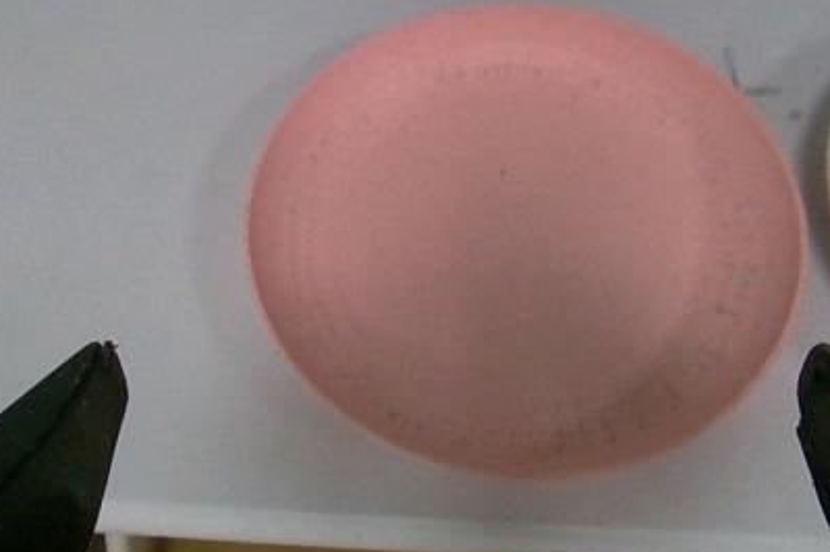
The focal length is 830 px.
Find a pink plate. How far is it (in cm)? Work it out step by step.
Pixel: (523, 231)
Endpoints: (247, 240), (804, 240)
Span in pixels = 804 - 247 = 557 px
Physical span ≈ 22.4 cm
Distance = focal length × physical span / span in pixels = 830 × 22.4 / 557 = 33.4 cm
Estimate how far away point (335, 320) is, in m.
0.35
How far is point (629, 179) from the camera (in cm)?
37.8
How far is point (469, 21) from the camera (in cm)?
41.1
